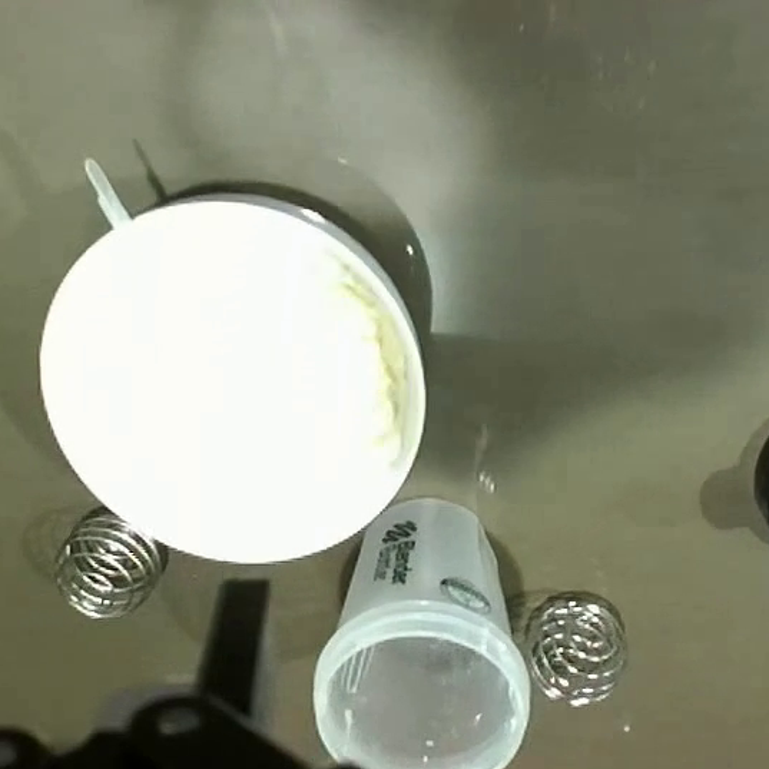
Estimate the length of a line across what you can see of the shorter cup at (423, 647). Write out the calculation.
Actual size ≈ 8.3 cm
Edge pixels: (341, 617), (532, 687)
Size in the image = √((532 − 341)² + (687 − 617)²) = 203 px
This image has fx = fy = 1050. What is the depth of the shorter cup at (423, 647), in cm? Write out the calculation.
Distance = focal length × actual size ÷ size in the image = 1050 × 8.3 ÷ 203 = 42.9 cm
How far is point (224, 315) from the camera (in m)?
0.433
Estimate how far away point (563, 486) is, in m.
0.529
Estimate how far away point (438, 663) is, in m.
0.476
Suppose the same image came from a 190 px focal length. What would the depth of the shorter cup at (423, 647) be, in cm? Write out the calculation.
Distance = focal length × actual size ÷ size in the image = 190 × 8.3 ÷ 203 = 7.8 cm
